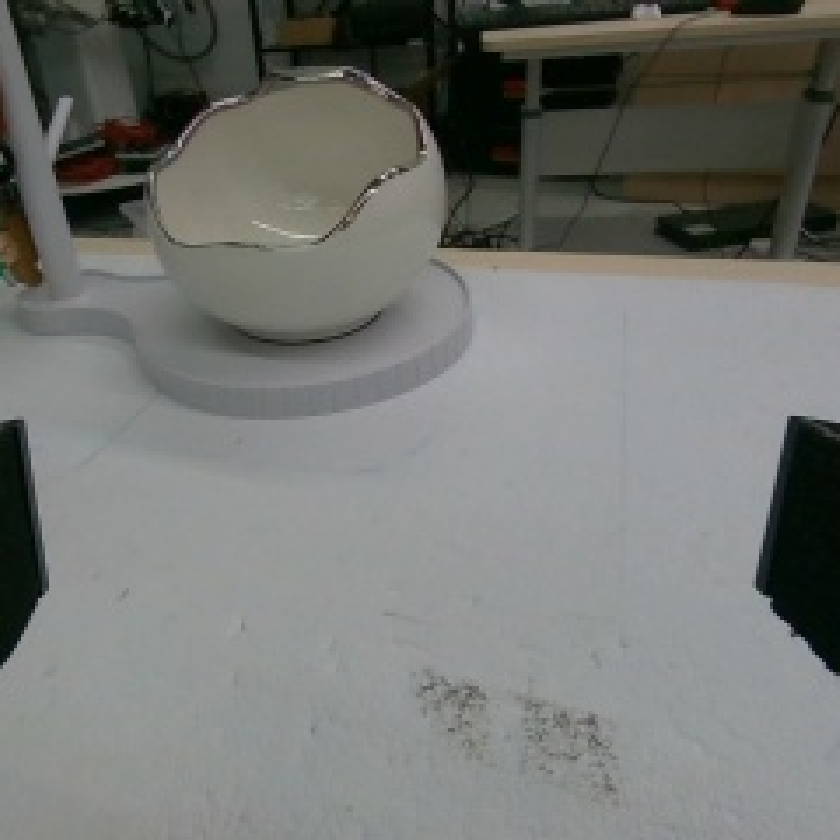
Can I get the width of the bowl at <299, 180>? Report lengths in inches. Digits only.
5.1

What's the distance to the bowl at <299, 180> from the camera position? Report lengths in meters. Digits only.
0.388

